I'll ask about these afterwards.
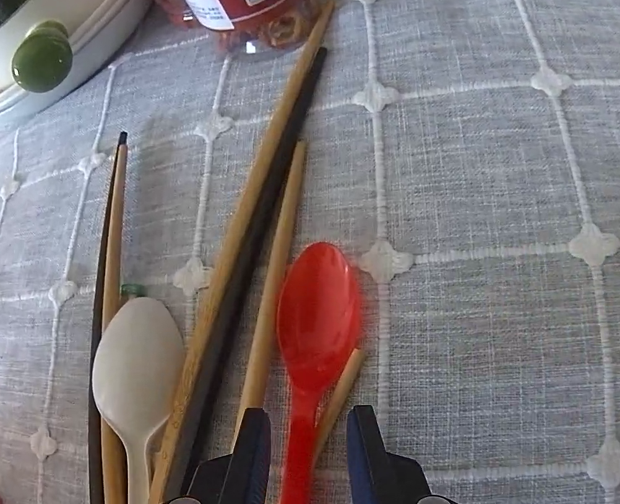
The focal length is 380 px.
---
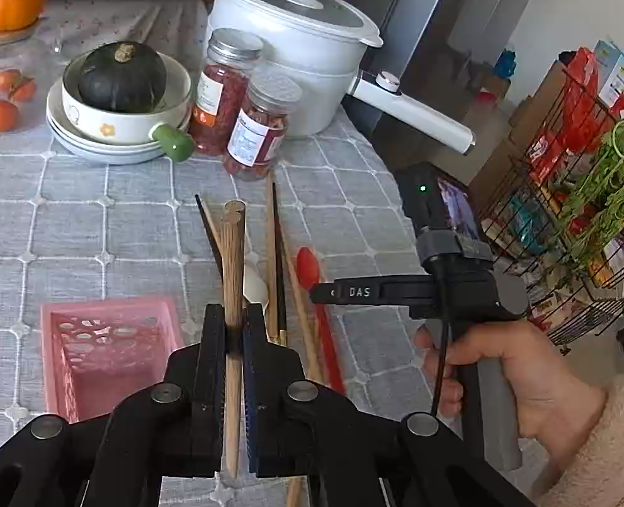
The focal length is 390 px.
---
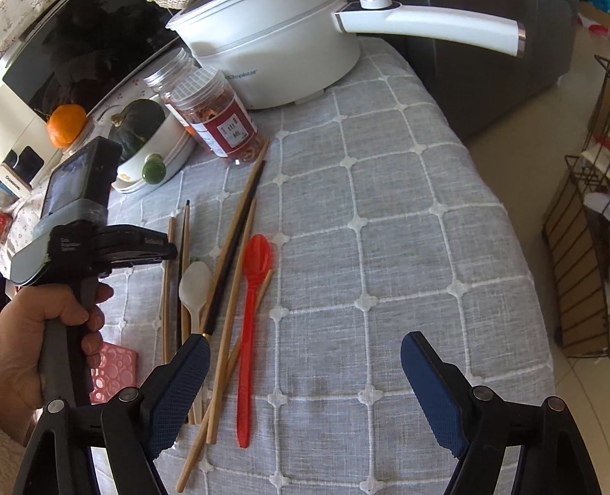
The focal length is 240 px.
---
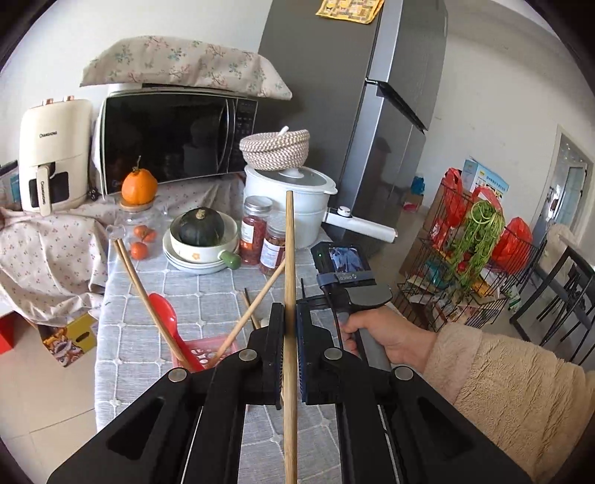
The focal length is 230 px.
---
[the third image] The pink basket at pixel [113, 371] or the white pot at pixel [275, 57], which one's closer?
the pink basket

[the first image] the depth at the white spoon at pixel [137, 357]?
6.0 inches

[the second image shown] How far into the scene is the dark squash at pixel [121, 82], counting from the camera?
12.8 inches

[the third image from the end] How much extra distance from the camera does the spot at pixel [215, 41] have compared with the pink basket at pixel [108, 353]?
4.7 inches

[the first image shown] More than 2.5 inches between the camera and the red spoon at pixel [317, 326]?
yes

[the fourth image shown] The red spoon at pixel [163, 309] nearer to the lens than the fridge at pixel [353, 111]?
yes

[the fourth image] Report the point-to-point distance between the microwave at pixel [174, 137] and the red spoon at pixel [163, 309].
19.0 inches

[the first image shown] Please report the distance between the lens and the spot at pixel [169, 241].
7.2 inches

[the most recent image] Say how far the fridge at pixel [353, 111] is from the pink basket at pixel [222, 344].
27.6 inches

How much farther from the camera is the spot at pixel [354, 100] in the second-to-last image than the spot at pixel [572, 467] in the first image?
7.7 inches

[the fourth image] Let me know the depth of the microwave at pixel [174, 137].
19.1 inches

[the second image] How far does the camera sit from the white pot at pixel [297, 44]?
15.9 inches

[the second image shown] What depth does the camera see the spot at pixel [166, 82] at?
14.9 inches

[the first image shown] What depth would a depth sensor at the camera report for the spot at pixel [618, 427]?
4.2 inches

